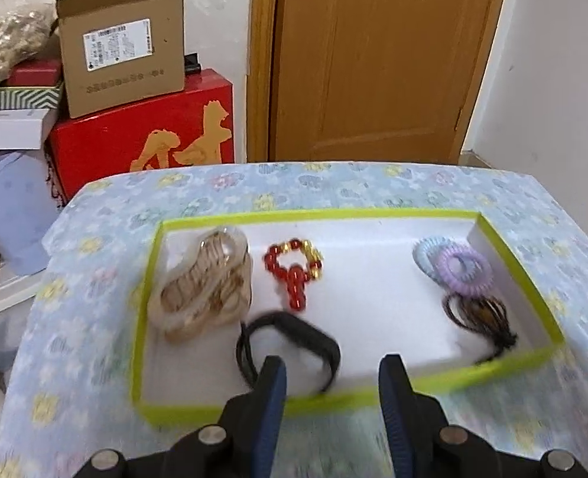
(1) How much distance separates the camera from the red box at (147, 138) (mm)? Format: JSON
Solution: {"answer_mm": 664}
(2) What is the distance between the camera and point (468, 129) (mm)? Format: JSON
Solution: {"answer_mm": 1303}
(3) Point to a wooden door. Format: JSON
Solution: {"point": [383, 14]}
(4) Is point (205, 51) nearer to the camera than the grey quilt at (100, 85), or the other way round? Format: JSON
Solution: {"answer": null}
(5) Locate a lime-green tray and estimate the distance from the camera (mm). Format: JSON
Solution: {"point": [348, 402], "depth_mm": 174}
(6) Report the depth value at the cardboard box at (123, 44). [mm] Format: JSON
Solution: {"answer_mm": 537}
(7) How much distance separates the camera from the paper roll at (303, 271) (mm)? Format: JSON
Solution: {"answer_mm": null}
